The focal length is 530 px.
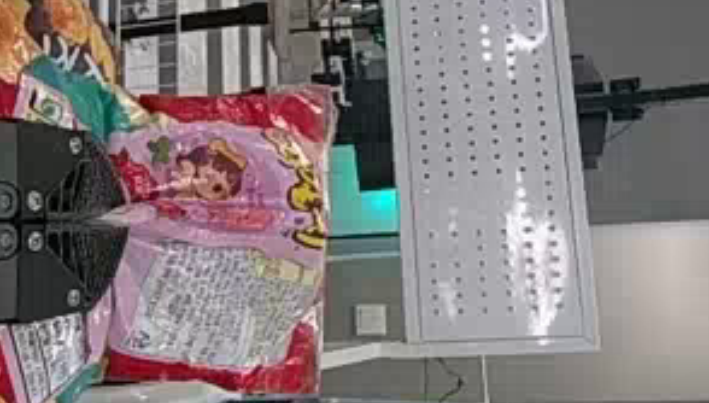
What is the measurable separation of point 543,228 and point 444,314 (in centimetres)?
13.5

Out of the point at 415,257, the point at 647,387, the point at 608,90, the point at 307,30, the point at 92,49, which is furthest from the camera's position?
the point at 307,30

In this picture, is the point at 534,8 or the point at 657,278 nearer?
the point at 534,8

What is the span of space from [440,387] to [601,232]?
2.874 feet

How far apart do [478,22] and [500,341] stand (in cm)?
35.4

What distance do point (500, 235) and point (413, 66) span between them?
20.7 cm

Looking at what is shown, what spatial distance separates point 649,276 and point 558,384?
0.546m

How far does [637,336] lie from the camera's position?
208.2 centimetres

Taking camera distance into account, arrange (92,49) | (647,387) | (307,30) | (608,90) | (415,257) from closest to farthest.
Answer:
(92,49) < (415,257) < (608,90) < (647,387) < (307,30)

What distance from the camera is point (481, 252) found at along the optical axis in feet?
1.827

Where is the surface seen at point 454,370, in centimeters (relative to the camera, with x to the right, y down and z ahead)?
(38.5, 66.2, 207.4)

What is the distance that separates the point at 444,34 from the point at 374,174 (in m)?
0.993

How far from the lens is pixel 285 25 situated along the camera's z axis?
22.463 feet

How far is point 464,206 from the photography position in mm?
566

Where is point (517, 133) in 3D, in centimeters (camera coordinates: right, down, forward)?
(17.3, -7.2, 58.8)

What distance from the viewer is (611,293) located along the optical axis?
83.01 inches

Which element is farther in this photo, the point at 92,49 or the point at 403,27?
the point at 403,27

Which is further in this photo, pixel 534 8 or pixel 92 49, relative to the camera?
pixel 534 8

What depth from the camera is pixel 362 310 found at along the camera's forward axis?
2.160 metres

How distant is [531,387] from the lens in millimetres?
2072

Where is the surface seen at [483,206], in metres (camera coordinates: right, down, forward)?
(0.133, 0.006, 0.566)

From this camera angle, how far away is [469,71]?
0.598m

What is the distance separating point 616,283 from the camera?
2.115 m
